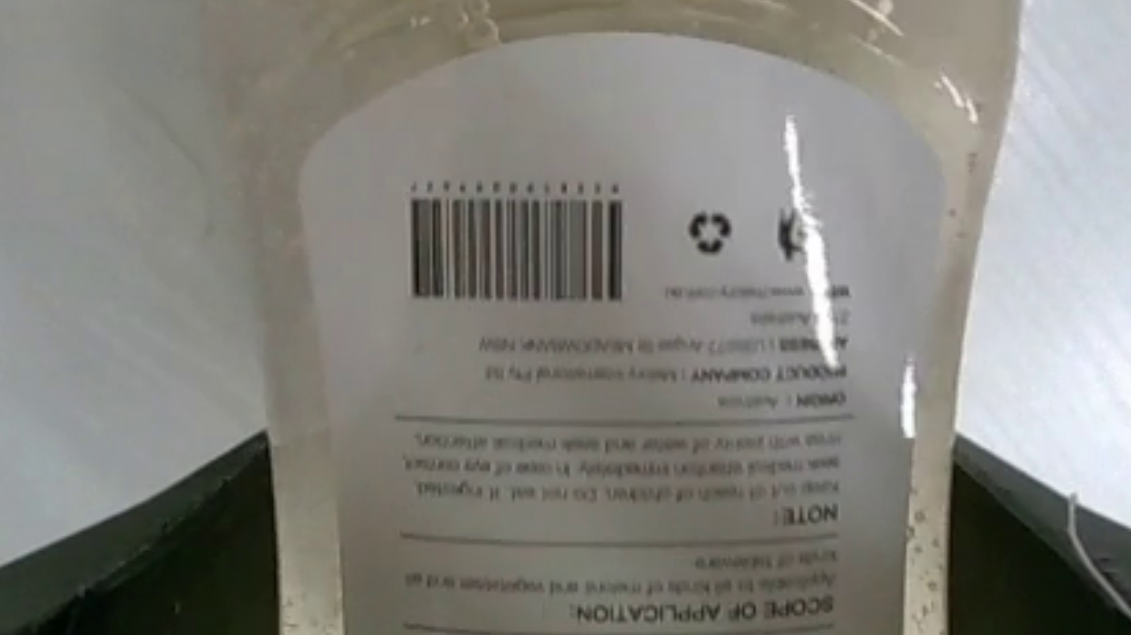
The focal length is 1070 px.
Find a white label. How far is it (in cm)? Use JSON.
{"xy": [623, 266], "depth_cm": 10.7}
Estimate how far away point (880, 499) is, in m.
0.115
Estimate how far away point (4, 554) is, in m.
0.189
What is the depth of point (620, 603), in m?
0.112
